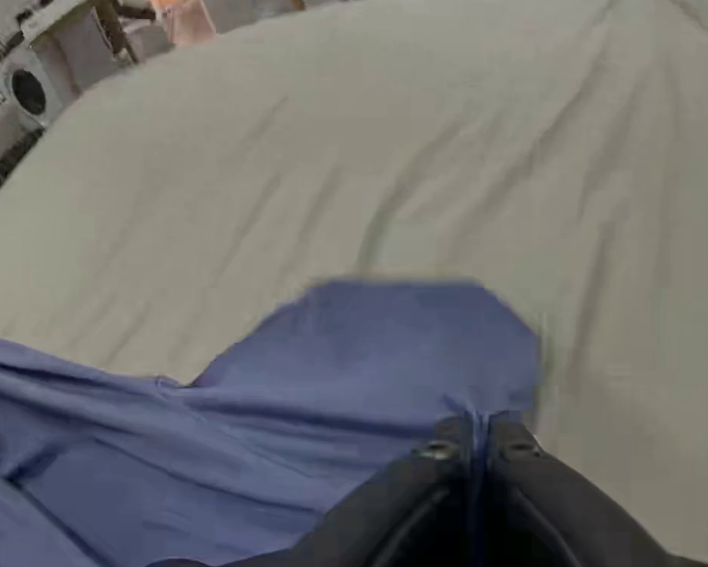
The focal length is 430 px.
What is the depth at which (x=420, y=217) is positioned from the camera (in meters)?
0.332

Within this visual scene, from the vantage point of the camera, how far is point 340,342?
277mm

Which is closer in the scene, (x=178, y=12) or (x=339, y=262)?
(x=339, y=262)

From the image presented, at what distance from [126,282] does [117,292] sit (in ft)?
0.048

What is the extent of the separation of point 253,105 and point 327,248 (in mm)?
347

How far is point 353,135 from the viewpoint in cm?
44.1

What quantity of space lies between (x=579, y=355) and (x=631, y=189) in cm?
15.1

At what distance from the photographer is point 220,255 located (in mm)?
392

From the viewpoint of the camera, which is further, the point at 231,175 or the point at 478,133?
the point at 231,175

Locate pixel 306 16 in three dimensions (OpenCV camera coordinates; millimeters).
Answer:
(-138, -569, 838)

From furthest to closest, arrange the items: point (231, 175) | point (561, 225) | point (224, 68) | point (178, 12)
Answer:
point (178, 12)
point (224, 68)
point (231, 175)
point (561, 225)

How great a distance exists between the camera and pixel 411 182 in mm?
362

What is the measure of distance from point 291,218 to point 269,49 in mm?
530

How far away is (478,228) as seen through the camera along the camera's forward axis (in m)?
0.305

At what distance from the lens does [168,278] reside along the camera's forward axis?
39.9 centimetres

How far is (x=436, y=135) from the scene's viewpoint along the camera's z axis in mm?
393

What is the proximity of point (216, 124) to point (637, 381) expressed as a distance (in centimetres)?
59.8

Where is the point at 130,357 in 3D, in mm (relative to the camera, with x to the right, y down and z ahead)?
(-199, 66, 355)

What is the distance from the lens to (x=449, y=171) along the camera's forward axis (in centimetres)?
35.5

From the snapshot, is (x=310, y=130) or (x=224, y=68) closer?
(x=310, y=130)

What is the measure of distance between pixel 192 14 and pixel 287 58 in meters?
4.914

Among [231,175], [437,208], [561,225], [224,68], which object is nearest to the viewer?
[561,225]

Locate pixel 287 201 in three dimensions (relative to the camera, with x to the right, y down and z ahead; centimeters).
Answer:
(-6.4, -7.4, 40.3)
